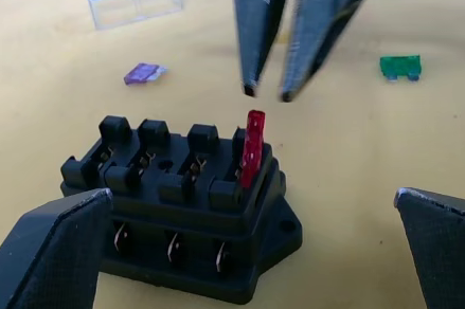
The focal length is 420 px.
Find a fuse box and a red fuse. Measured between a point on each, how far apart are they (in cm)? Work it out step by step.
Fuse box: at (177, 213), depth ≈ 12.4 cm
Red fuse: at (252, 144), depth ≈ 12.2 cm
Difference across the image ≈ 3.0 cm
Depth difference = 12.4 − 12.2 = 0.2 cm
Distance = √(difference across the image² + depth difference²) = √(3.0² + 0.2²) = 3.0 cm
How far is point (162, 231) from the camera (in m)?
0.128
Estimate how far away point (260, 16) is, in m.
0.103
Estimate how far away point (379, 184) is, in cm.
15.1
